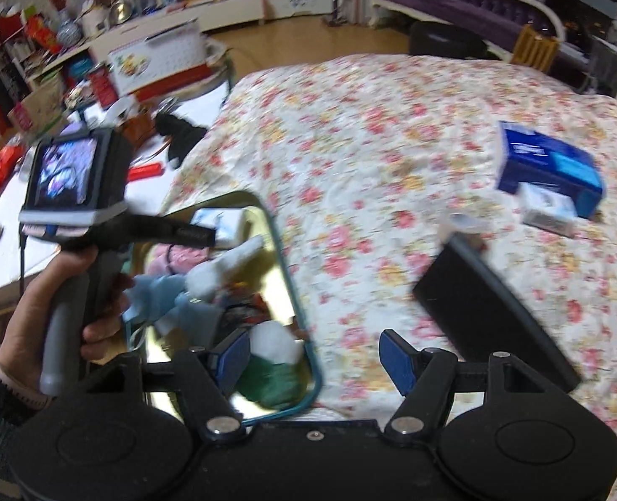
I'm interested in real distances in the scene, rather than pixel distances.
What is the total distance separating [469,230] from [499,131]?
188 millimetres

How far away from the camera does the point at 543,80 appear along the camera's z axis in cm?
60.3

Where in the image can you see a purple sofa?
(456,2)

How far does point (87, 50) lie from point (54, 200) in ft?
8.588

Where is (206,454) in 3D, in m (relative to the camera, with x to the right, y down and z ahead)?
(-0.019, 0.037, 0.047)

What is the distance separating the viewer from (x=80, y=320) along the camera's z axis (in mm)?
162

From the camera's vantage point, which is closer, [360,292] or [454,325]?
[454,325]

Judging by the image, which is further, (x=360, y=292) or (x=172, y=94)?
(x=172, y=94)

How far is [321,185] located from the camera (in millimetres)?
358

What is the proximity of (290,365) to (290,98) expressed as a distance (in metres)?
0.412

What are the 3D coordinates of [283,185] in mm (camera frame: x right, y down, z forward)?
(-32, -81, 388)

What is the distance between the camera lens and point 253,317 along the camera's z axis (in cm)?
29.5

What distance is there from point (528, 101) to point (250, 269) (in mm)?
590

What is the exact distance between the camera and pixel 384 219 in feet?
1.030

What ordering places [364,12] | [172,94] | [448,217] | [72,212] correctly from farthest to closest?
[364,12] → [172,94] → [448,217] → [72,212]

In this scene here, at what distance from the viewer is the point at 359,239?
0.307 m

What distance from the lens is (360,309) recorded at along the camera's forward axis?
0.274m

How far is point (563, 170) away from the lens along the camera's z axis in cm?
26.7
